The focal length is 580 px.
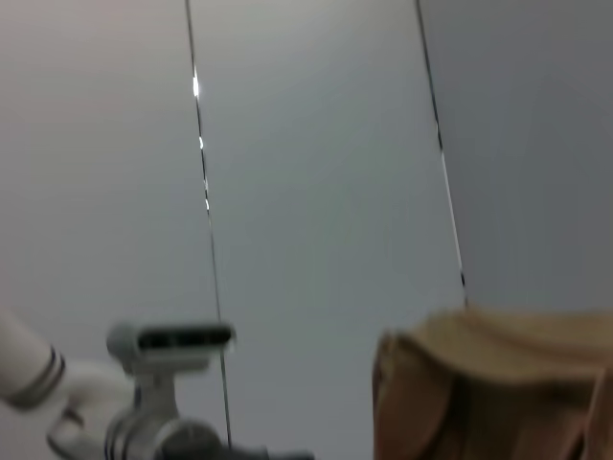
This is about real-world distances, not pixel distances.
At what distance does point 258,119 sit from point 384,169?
228 mm

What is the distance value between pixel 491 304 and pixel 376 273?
0.630 feet

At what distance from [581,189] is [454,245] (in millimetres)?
276

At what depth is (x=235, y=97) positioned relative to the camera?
0.933 meters

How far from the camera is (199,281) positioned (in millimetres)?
877

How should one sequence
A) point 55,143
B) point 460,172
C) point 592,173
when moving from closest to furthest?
1. point 592,173
2. point 55,143
3. point 460,172

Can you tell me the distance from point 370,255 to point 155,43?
477 mm

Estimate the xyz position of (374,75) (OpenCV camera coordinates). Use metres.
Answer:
(0.106, -0.271, 1.007)

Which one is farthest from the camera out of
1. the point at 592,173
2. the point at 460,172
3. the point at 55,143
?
the point at 460,172

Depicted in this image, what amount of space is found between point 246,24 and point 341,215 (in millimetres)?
350

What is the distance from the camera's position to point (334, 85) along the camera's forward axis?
984mm

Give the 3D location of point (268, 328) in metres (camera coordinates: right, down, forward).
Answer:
(-0.069, 0.150, 0.896)

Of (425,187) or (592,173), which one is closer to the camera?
(592,173)

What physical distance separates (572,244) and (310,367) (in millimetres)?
420

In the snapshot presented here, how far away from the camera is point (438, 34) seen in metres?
1.004

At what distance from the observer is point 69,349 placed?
0.819m

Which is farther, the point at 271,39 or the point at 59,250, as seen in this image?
the point at 271,39

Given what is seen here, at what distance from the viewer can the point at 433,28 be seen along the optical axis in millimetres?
1014

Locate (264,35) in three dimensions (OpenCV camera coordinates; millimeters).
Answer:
(-80, -323, 963)

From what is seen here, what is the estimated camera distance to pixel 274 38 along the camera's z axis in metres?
0.967

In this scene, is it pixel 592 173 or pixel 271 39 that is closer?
pixel 592 173

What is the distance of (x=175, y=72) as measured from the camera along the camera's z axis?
0.913 meters

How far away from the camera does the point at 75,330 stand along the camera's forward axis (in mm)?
823
